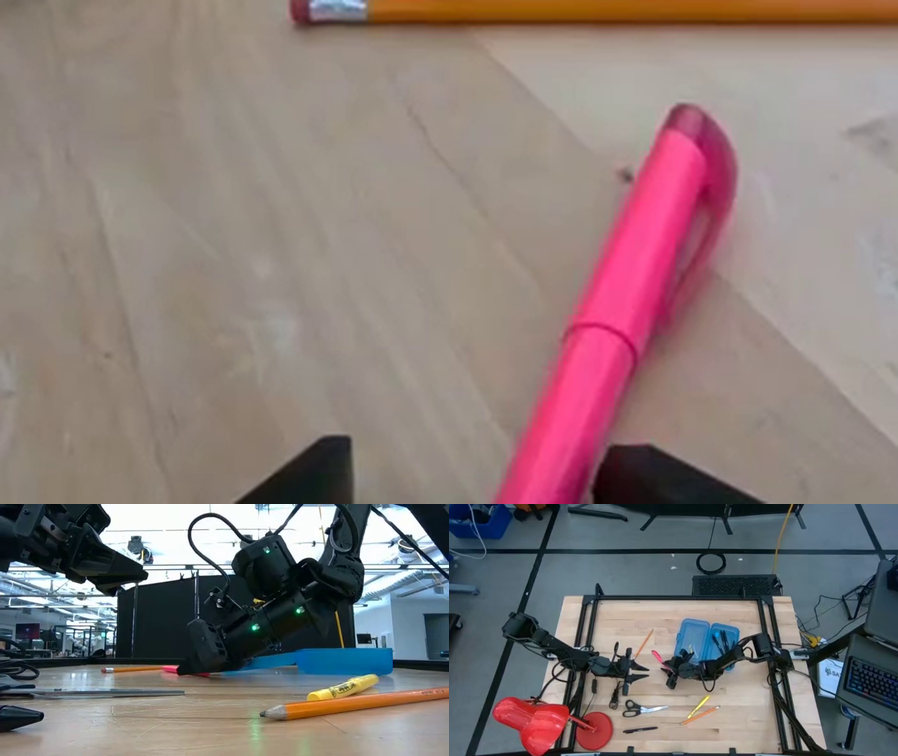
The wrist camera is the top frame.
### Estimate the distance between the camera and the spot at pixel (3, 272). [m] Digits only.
0.134

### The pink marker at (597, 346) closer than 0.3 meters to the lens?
Yep.

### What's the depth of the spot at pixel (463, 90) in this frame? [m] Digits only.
0.173

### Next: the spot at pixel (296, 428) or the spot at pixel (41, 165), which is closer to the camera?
spot at pixel (296, 428)

